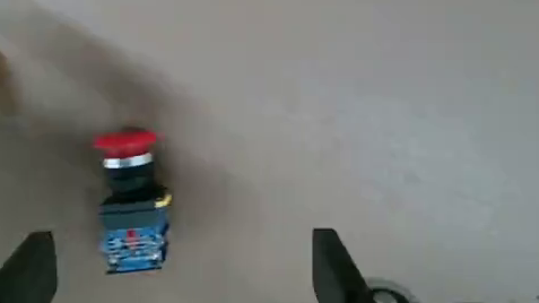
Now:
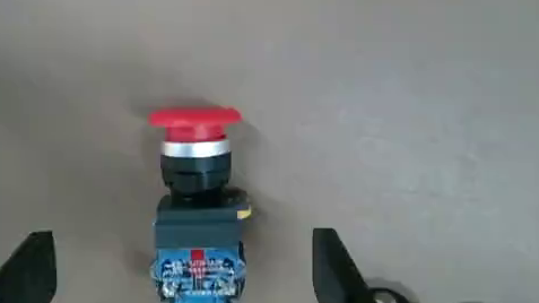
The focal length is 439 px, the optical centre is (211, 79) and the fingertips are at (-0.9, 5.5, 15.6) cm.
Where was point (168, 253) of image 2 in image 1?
[111, 234]
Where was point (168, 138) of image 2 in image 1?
[107, 156]
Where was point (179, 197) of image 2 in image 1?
[117, 195]
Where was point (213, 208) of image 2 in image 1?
[142, 201]
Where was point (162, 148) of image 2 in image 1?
[102, 163]
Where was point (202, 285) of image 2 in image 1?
[135, 253]
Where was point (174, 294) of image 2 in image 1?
[117, 261]
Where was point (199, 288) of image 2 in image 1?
[133, 256]
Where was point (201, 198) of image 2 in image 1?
[133, 194]
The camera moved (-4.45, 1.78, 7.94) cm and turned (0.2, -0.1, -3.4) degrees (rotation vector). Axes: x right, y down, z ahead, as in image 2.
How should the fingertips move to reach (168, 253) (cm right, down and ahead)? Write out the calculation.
Match in image 1: (111, 234)
Lens distortion: small
Corrected for the turn = (111, 234) rotated by (-0.2, 0.1, 3.4) degrees = (103, 229)
Shift in x = 103 - 168 = -65 px
Pixels from centre = 103 - 211 = -108 px
Depth = (focal length * move right - pixels from centre * move ahead) / shift = (439 * (-4.45) - (-108) * 7.94) / (-65) = (-1953.55 - (-857.52)) / (-65) = -1096.03 / (-65) = 16.9 cm
Right of the camera = (x - centre x) * depth / focal length = (168 - 211) * 16.9 / 439 = -1.7 cm
Down from the camera = (y - centre y) * depth / focal length = (253 - 79) * 16.9 / 439 = 6.7 cm
From the fingertips = (right, down, depth) - fingertips = (-1.7, 6.7, 16.9) - (-0.9, 5.5, 15.6) = (-0.8, 1.2, 1.3) cm
If I closed now, would that point be between the fingertips? maybe
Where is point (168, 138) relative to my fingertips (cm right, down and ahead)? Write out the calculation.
Match in image 1: (107, 156)
Lens distortion: small
Corrected for the turn = (107, 156) rotated by (-0.2, 0.1, 3.4) degrees = (103, 151)
Shift in x = 103 - 168 = -65 px
Pixels from centre = 103 - 211 = -108 px
Depth = (focal length * move right - pixels from centre * move ahead) / shift = (439 * (-4.45) - (-108) * 7.94) / (-65) = (-1953.55 - (-857.52)) / (-65) = -1096.03 / (-65) = 16.9 cm
Right of the camera = (x - centre x) * depth / focal length = (168 - 211) * 16.9 / 439 = -1.7 cm
Down from the camera = (y - centre y) * depth / focal length = (138 - 79) * 16.9 / 439 = 2.3 cm
From the fingertips = (right, down, depth) - fingertips = (-1.7, 2.3, 16.9) - (-0.9, 5.5, 15.6) = (-0.8, -3.2, 1.3) cm
If I closed now, would that point be between the fingertips? no
